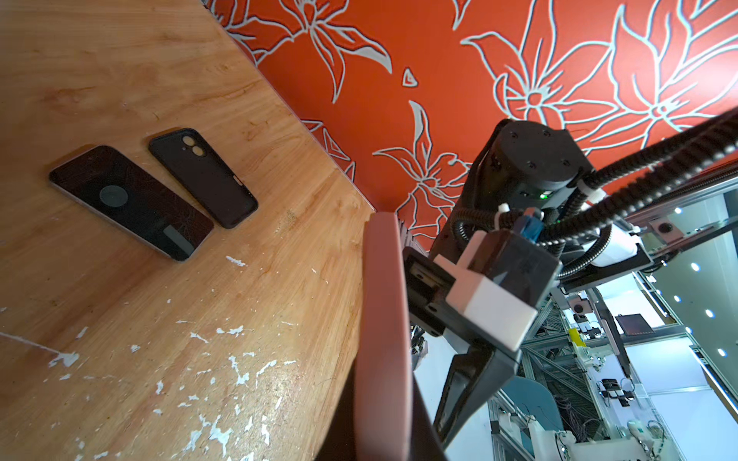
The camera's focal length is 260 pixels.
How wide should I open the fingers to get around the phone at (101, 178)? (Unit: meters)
0.067 metres
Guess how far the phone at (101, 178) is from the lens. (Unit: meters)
0.289 metres
